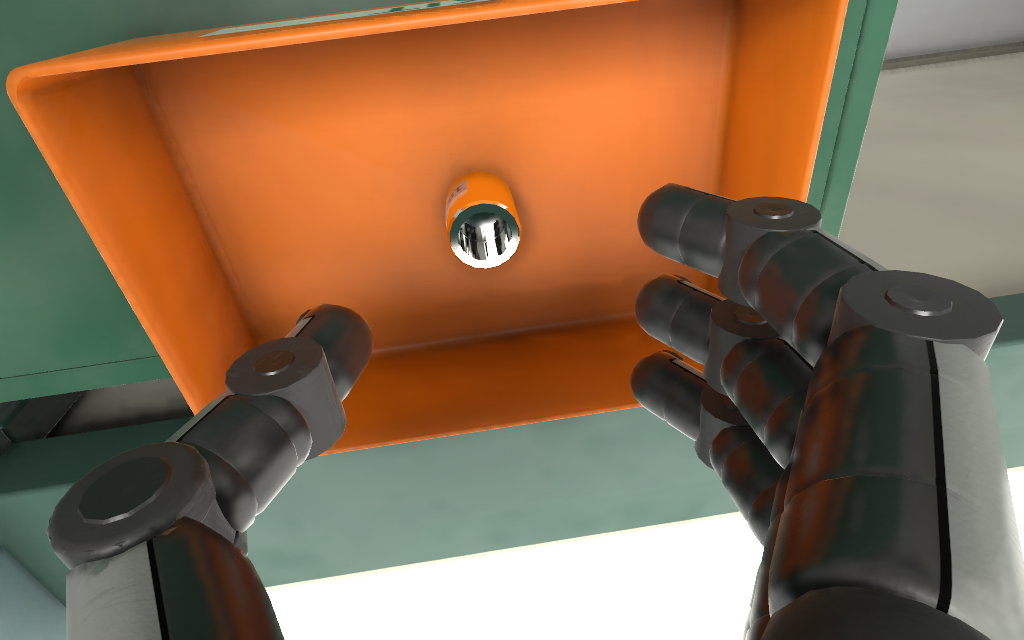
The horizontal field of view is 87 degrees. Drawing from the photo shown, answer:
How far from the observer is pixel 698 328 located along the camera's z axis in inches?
4.61

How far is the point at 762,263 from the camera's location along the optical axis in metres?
0.09

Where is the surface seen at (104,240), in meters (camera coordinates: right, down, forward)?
(-0.131, -0.026, 0.175)

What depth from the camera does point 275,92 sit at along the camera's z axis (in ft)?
0.71

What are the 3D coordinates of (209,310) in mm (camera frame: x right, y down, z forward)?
(-130, -4, 234)

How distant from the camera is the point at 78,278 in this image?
25.3cm

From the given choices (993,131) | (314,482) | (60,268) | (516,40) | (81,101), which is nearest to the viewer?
(81,101)

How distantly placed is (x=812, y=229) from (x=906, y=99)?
90.0 centimetres

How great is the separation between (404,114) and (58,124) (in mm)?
114

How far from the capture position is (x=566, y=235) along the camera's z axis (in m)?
0.26

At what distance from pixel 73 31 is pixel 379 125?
0.370 feet

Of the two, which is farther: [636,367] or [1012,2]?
[1012,2]

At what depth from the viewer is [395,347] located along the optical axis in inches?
11.33

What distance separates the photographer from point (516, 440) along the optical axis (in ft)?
1.00

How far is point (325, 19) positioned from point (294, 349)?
114 millimetres

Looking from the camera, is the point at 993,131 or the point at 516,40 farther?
the point at 993,131

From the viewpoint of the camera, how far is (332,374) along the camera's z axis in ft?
0.39

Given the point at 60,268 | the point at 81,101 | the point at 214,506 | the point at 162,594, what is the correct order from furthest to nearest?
the point at 60,268 → the point at 81,101 → the point at 214,506 → the point at 162,594

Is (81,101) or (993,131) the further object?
(993,131)

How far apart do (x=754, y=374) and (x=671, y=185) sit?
0.04 meters

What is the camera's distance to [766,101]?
0.672 feet

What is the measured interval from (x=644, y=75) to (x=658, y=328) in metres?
0.15

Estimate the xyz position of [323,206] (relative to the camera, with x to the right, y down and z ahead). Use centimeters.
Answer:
(-8.4, -5.1, 24.3)
